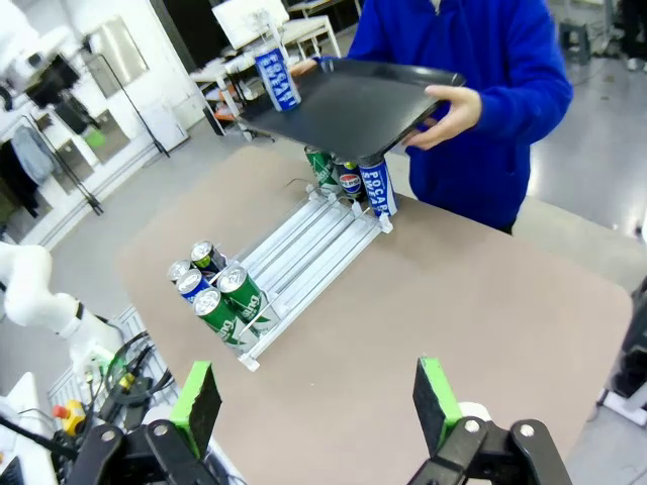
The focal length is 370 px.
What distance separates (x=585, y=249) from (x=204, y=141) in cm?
358.1

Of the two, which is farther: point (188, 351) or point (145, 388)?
point (145, 388)

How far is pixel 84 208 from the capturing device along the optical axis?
12.246ft

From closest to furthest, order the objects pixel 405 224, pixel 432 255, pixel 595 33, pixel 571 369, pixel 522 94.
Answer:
pixel 571 369, pixel 522 94, pixel 432 255, pixel 405 224, pixel 595 33

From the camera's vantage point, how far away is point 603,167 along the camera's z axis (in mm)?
1732

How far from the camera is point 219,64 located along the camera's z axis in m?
3.053

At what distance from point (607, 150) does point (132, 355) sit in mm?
2695

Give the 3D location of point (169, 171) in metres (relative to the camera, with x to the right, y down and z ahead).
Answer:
(-1.618, -0.835, 3.541)

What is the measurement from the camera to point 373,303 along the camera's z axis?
2.008 ft

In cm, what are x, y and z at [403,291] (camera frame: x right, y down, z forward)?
(13.3, 6.7, 60.6)

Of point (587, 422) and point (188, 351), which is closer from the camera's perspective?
point (188, 351)

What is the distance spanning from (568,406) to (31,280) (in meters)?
1.085

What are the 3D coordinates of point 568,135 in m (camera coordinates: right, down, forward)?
(1.640, -0.777, 2.004)

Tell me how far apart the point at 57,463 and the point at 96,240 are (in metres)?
2.980

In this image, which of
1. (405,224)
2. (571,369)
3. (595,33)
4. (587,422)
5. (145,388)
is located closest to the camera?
(571,369)

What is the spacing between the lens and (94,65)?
315.0cm

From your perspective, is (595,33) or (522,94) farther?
(595,33)

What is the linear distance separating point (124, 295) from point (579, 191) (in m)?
3.019

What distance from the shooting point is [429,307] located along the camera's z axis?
568 millimetres

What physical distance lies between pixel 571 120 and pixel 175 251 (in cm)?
262.0

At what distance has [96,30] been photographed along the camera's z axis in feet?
9.810

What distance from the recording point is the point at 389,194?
698 millimetres

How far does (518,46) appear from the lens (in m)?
0.507
